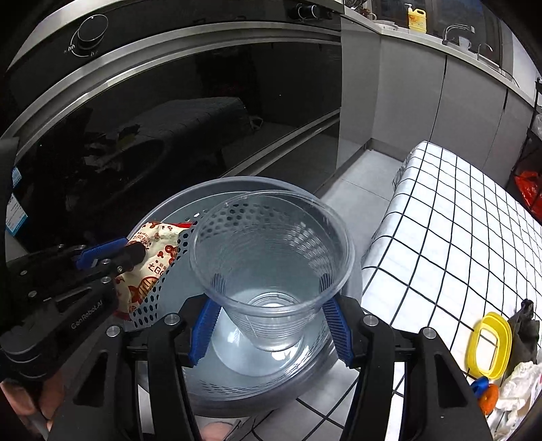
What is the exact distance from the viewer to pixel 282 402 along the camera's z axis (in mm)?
110

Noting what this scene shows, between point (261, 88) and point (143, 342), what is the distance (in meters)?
0.44

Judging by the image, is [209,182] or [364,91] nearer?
[209,182]

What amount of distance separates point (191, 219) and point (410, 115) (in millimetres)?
1179

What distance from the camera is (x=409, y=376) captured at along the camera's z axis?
50 millimetres

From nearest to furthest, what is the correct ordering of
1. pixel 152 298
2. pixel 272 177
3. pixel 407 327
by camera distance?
pixel 407 327
pixel 152 298
pixel 272 177

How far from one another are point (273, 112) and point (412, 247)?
15.37 inches

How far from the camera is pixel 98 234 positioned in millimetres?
245

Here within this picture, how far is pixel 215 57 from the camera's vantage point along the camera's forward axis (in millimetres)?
243

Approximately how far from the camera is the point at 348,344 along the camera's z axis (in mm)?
65

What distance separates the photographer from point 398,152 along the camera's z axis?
101.3 centimetres

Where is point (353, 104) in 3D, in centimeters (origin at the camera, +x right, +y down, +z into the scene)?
(33.6, -52.5, 69.5)

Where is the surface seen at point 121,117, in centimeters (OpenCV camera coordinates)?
(-20.6, -15.5, 19.7)

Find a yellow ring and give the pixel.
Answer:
(490, 345)

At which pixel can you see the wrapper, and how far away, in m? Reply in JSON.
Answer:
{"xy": [152, 258], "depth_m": 0.158}

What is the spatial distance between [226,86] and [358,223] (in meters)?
0.69

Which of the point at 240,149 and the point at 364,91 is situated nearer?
the point at 240,149

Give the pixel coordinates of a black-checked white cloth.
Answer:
(457,221)

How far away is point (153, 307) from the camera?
0.773ft

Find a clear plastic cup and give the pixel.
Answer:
[271, 258]

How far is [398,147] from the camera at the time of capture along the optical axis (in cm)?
98.9
